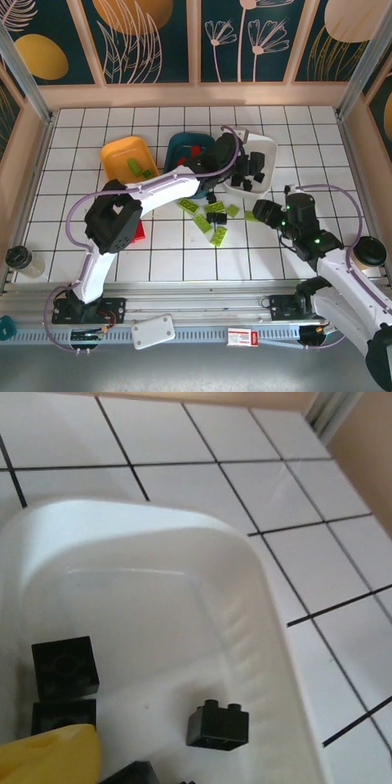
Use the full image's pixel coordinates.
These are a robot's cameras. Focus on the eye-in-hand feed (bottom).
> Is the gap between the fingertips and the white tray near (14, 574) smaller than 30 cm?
Yes.
